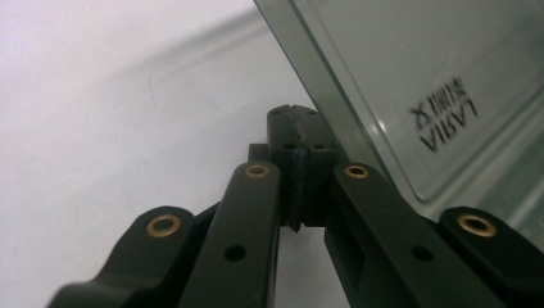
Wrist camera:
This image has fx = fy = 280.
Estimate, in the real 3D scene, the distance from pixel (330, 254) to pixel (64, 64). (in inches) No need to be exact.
5
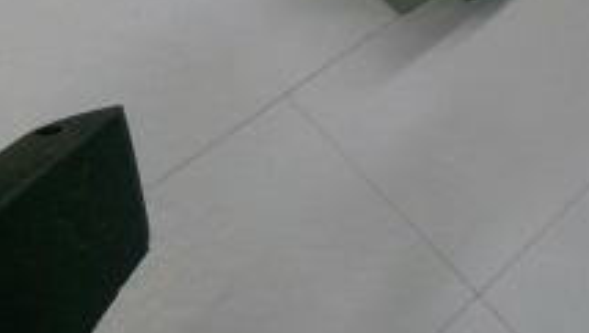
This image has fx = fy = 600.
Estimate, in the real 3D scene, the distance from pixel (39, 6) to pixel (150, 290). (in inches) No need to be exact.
4
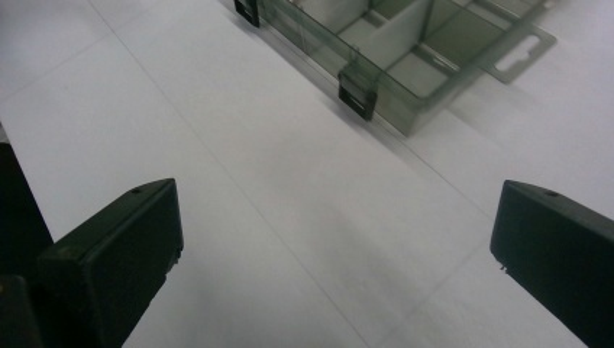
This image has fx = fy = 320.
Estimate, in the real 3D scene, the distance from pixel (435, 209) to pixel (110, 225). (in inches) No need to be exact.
6
